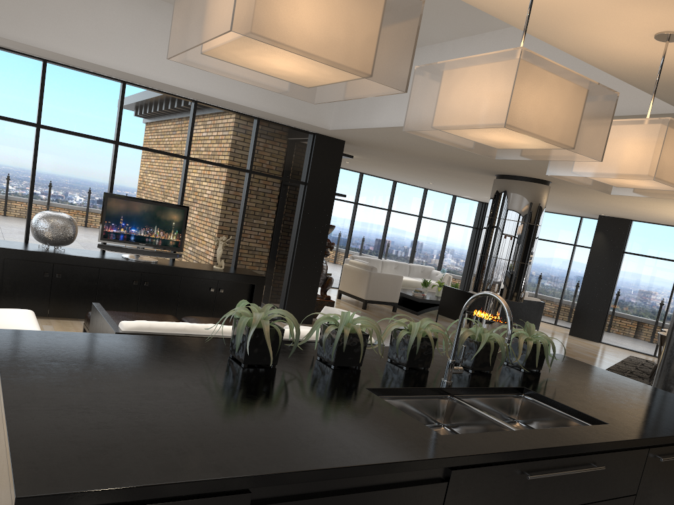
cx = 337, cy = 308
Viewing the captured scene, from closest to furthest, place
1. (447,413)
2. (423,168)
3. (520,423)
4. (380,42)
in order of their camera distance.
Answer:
1. (380,42)
2. (447,413)
3. (520,423)
4. (423,168)

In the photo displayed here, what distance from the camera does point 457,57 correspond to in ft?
18.5

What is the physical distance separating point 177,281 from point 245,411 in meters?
5.55

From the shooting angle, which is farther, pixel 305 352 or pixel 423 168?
pixel 423 168

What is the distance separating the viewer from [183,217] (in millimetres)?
7013

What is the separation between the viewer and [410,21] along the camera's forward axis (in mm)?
1618

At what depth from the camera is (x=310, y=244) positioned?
27.7 feet

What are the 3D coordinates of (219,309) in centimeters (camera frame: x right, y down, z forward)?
(-148, 2, 730)

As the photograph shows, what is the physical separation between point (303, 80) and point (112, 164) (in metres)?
5.70

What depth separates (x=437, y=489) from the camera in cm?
162

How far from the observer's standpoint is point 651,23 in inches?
100

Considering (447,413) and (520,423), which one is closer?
(447,413)

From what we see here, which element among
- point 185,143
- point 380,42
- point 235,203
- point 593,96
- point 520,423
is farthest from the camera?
point 235,203

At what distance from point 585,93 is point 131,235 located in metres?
5.72

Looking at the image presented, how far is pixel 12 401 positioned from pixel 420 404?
1.43 m

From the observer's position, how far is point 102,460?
4.03ft

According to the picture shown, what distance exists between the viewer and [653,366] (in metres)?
10.8

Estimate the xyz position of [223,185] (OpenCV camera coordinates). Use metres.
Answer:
(-1.50, -1.62, 7.68)

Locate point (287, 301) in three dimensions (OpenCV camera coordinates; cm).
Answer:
(-71, -10, 847)

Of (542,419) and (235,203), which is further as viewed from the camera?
(235,203)

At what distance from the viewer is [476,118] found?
1996 mm

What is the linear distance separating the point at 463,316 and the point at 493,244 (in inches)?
271

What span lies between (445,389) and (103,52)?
553 cm
